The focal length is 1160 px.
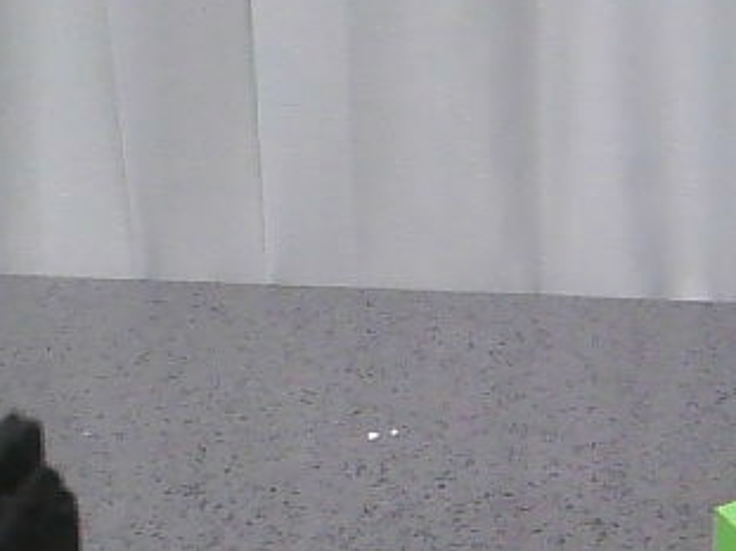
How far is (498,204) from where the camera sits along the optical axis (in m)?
0.754

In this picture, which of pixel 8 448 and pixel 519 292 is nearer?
pixel 8 448

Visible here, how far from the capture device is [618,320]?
2.392ft

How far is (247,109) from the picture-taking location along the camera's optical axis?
2.482 ft

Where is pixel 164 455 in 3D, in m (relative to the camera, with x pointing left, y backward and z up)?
(0.102, -0.613, -0.092)

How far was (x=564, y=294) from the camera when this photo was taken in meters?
0.772

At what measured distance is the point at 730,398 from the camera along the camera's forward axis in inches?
24.90

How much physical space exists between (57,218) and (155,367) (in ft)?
0.564

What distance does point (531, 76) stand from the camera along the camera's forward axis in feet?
2.345

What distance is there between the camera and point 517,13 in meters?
0.701

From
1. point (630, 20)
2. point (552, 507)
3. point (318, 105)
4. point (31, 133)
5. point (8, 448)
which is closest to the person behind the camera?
point (8, 448)

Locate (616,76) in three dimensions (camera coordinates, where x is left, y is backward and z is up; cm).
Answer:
(-15.3, -70.4, 12.3)

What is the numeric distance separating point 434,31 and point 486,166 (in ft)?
0.304

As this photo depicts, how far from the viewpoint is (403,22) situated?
0.715 m

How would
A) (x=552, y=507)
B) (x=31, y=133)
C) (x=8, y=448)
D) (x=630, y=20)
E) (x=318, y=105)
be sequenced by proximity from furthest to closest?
(x=31, y=133) > (x=318, y=105) > (x=630, y=20) > (x=552, y=507) > (x=8, y=448)

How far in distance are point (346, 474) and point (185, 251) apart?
274 mm

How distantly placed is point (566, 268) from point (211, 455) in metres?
0.279

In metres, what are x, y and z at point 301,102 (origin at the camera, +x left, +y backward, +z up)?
(0.041, -0.744, 0.109)

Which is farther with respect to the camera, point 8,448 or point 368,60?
point 368,60

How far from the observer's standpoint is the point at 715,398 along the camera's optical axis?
63.3cm

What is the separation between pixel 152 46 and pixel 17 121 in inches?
4.36

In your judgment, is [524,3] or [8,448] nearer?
[8,448]

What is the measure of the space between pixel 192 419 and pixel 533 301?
24.1 cm
